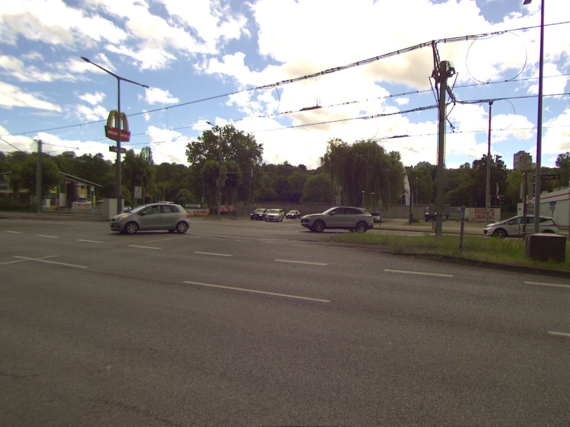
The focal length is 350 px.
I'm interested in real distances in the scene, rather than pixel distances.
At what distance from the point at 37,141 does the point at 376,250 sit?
1499 inches

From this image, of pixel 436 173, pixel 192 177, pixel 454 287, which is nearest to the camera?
pixel 454 287

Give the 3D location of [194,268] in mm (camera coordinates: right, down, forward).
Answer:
(-2108, 1232, 8283)

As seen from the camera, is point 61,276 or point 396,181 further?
point 396,181

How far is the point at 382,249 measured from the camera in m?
11.7

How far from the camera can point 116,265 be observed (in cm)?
846

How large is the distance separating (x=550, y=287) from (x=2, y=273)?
1087 cm

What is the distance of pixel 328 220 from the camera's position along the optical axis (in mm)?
22813

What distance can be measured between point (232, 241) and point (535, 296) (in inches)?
405

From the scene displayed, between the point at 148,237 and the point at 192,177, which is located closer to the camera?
the point at 148,237

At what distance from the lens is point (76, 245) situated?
11872 mm

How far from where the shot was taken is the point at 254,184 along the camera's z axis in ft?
221

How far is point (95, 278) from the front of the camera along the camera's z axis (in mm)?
7198

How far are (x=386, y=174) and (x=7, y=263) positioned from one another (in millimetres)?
56936

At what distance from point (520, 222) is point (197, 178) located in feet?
183

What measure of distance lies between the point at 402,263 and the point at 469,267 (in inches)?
62.9

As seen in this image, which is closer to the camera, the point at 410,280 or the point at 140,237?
the point at 410,280

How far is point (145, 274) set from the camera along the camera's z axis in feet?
24.5

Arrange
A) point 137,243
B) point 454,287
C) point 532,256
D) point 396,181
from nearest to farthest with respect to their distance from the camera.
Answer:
1. point 454,287
2. point 532,256
3. point 137,243
4. point 396,181

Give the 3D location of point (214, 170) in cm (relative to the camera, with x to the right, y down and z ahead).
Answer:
(-1101, -636, 5531)

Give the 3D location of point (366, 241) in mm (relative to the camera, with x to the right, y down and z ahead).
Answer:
(3504, 1163, 14969)

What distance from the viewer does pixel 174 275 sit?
7.37 meters

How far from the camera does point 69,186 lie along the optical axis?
77.5m
